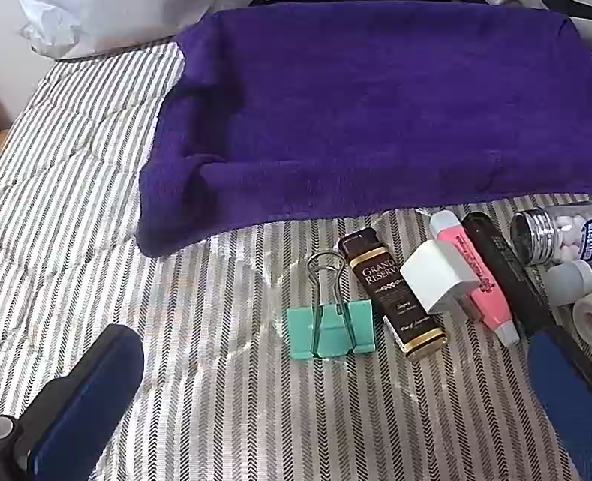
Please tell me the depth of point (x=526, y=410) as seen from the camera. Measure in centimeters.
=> 19.3 cm
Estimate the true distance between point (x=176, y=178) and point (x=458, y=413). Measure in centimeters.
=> 18.5 cm
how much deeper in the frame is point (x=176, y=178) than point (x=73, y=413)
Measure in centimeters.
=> 16.1 cm
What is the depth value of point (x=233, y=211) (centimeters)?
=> 26.8 cm
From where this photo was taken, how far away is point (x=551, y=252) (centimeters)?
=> 22.4 cm
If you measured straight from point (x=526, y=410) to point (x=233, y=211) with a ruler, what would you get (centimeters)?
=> 19.3 cm
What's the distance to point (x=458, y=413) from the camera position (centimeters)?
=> 19.7 cm
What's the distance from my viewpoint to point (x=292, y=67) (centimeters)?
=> 36.1 cm
